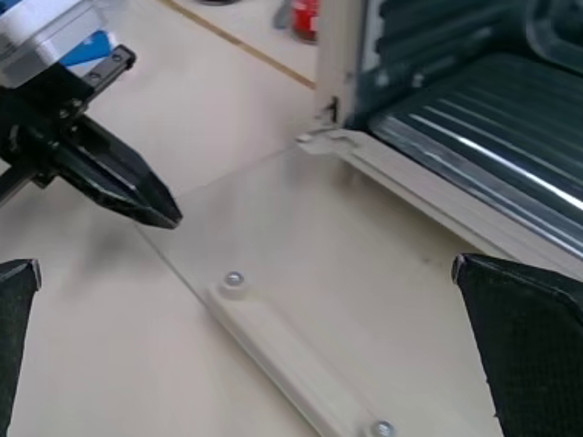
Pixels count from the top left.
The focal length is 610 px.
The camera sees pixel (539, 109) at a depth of 40.2 centimeters.
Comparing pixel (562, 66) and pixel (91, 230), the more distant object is pixel (562, 66).
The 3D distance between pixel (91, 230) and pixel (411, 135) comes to 20.2 centimeters.
